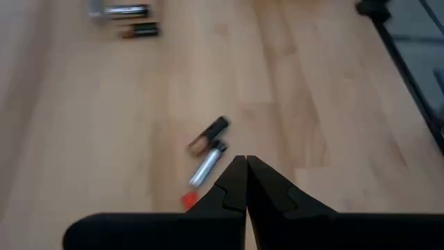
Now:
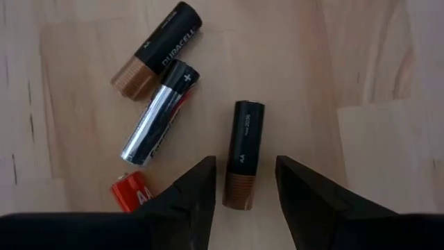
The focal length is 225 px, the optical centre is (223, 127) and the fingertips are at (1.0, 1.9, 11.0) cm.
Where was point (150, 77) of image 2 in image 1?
[205, 146]
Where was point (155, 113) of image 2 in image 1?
[211, 162]
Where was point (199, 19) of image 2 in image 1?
[228, 123]
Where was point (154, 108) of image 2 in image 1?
[211, 159]
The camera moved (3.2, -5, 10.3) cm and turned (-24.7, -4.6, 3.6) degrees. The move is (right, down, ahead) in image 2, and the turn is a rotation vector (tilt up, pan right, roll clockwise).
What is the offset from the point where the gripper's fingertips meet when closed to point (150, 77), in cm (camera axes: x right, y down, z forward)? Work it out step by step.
Same point in image 1: (205, 146)
Lens distortion: small
With the camera's turn undone = (205, 146) rotated by (24.7, 4.6, -3.6) degrees = (221, 46)
Shift in x = 221 - 150 = 71 px
Pixels from centre = 221 - 223 = -2 px
Depth = (focal length * move right - pixels from centre * move ahead) / shift = (225 * 3.2 - (-2) * 10.3) / 71 = (720 - (-20.6)) / 71 = 740.6 / 71 = 10.4 cm
Right of the camera = (x - centre x) * depth / focal length = (150 - 223) * 10.4 / 225 = -3.4 cm
Down from the camera = (y - centre y) * depth / focal length = (77 - 127) * 10.4 / 225 = -2.3 cm
Offset = (right, down, depth) - fingertips = (-3.4, -2.3, 10.4) - (1.0, 1.9, 11.0) = (-4.4, -4.2, -0.6) cm
Between the fingers? no
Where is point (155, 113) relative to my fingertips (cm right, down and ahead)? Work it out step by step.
Same point in image 1: (211, 162)
Lens distortion: small
With the camera's turn undone = (211, 162) rotated by (24.7, 4.6, -3.6) degrees = (228, 63)
Shift in x = 228 - 155 = 73 px
Pixels from centre = 228 - 223 = 5 px
Depth = (focal length * move right - pixels from centre * move ahead) / shift = (225 * 3.2 - 5 * 10.3) / 73 = (720 - 51.5) / 73 = 668.5 / 73 = 9.2 cm
Right of the camera = (x - centre x) * depth / focal length = (155 - 223) * 9.2 / 225 = -2.8 cm
Down from the camera = (y - centre y) * depth / focal length = (113 - 127) * 9.2 / 225 = -0.6 cm
Offset = (right, down, depth) - fingertips = (-2.8, -0.6, 9.2) - (1.0, 1.9, 11.0) = (-3.8, -2.5, -1.8) cm
Between the fingers? no
